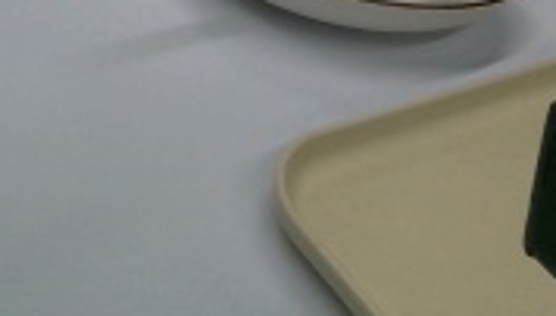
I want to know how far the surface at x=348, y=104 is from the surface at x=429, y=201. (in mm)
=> Somewhere around 59 millimetres.
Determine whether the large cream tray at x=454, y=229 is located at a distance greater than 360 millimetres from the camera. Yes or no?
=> No.
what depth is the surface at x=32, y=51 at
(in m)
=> It's roughly 0.265 metres from the lens.
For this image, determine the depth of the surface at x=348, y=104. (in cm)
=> 28.6 centimetres from the camera.
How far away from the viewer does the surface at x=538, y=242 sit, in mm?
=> I'd estimate 100 millimetres.
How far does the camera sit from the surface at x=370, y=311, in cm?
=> About 19.3 centimetres from the camera.
